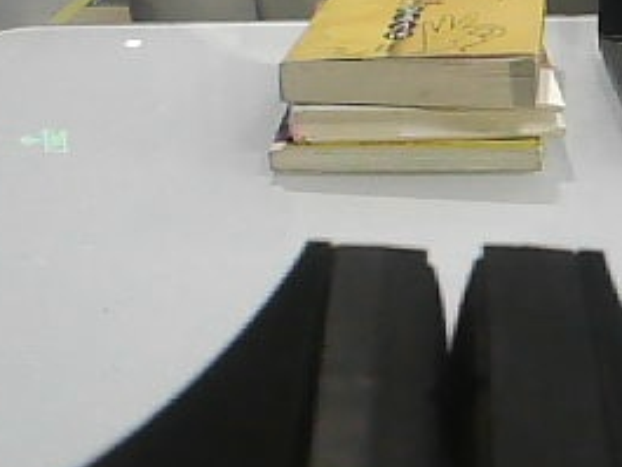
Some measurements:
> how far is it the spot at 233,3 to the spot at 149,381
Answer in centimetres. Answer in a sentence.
It's about 69.4 centimeters.
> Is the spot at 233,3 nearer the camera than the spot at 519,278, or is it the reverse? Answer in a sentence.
The spot at 519,278 is in front.
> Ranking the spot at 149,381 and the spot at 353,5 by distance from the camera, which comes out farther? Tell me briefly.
Looks like the spot at 353,5.
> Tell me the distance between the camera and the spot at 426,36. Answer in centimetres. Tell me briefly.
65.5 centimeters from the camera.
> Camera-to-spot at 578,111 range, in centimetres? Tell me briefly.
Looks like 71.4 centimeters.
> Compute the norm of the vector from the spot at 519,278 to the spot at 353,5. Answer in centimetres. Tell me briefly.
Estimated: 64.3 centimeters.
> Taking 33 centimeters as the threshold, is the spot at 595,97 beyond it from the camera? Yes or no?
yes
